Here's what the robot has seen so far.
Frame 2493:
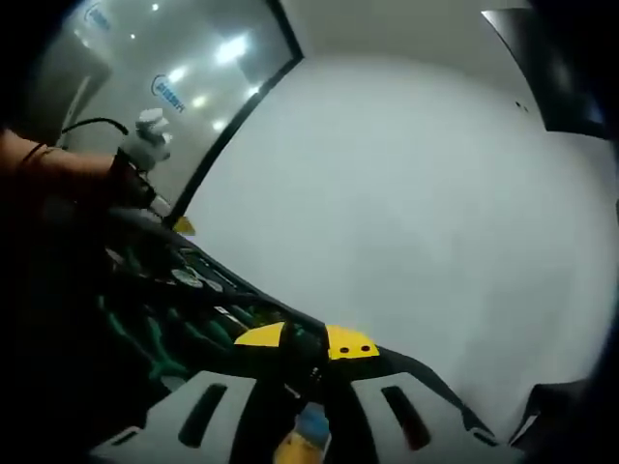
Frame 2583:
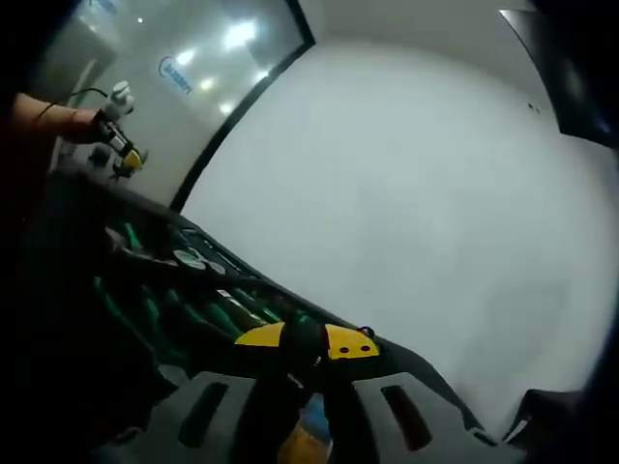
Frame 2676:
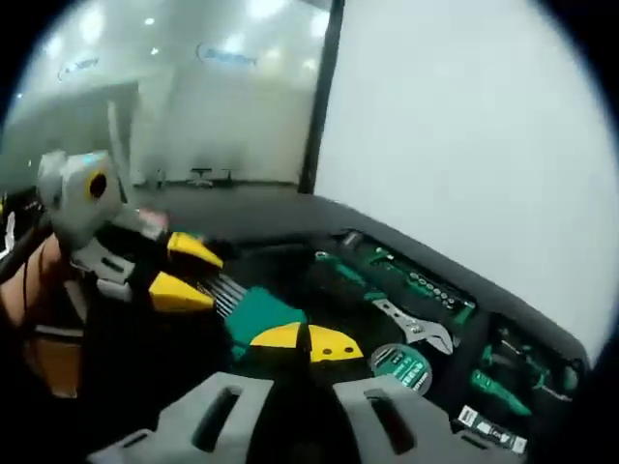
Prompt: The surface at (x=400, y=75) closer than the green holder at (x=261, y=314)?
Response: No

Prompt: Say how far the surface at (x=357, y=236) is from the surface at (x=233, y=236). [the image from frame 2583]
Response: 47.6 cm

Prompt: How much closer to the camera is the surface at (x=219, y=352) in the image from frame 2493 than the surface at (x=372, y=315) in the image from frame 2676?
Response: 2.8 cm

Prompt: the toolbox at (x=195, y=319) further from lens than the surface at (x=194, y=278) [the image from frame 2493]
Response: No

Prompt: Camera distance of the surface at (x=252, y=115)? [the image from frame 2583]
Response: 96.8 cm

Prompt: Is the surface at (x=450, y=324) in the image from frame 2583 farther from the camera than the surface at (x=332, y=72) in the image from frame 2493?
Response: No

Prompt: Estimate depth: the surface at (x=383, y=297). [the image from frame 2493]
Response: 57.3 cm

